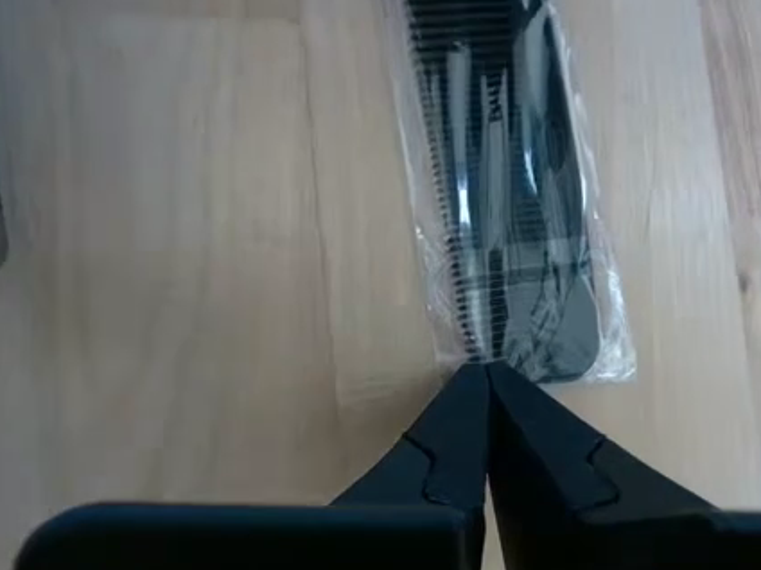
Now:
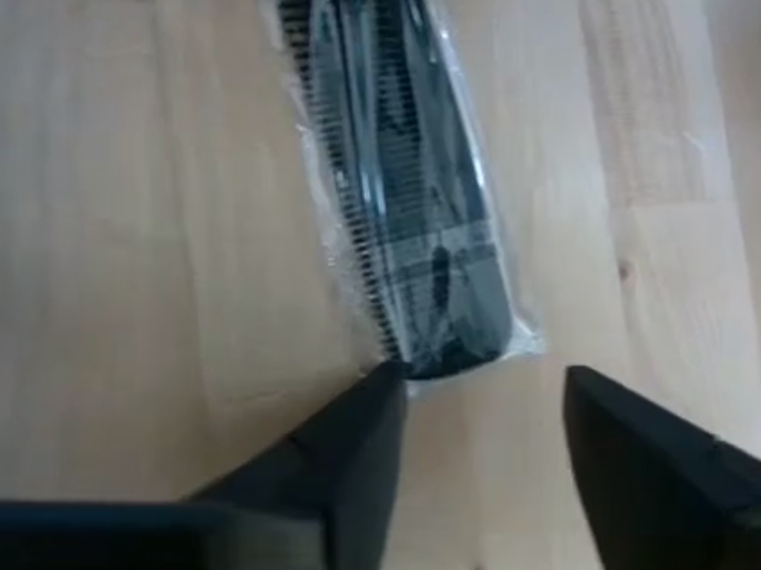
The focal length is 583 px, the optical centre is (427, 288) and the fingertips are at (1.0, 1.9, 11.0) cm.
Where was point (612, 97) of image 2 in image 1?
[735, 105]
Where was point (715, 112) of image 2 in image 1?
out of view
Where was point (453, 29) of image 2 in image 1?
[573, 36]
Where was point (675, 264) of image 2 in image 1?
out of view
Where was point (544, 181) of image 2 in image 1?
[661, 189]
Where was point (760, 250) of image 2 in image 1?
out of view
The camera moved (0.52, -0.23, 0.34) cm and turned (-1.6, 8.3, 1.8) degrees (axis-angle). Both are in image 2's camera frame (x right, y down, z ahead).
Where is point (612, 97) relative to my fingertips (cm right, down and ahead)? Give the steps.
Same point in image 1: (735, 105)
Lens distortion: small
With the camera's turn undone = (735, 105) rotated by (1.6, -8.3, -1.8) degrees = (631, 91)
Parallax in x = 631 - 612 = 19 px
Pixels from centre = 631 - 427 = 204 px
Depth = (focal length · move right - pixels from centre · move ahead) / parallax = (583 · 0.52 - 204 · 0.34) / 19 = (303.16 - 69.36) / 19 = 233.8 / 19 = 12.3 cm
Right of the camera = (x - centre x) · depth / focal length = (612 - 427) · 12.3 / 583 = 3.9 cm
Down from the camera = (y - centre y) · depth / focal length = (97 - 288) · 12.3 / 583 = -4.0 cm
From the fingertips = (right, down, depth) - fingertips = (3.9, -4.0, 12.3) - (1.0, 1.9, 11.0) = (2.9, -5.9, 1.3) cm
Between the fingers? no
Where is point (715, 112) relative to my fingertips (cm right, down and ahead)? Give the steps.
Same point in image 1: out of view, so can't triangulate
Depth by eye ≈ 13.3 cm
Right of the camera = (x - centre x) · depth / focal length = (715 - 427) · 13.3 / 583 = 6.6 cm
Down from the camera = (y - centre y) · depth / focal length = (112 - 288) · 13.3 / 583 = -4.0 cm
From the fingertips = (right, down, depth) - fingertips = (6.6, -4.0, 13.3) - (1.0, 1.9, 11.0) = (5.6, -5.9, 2.3) cm
Between the fingers? no
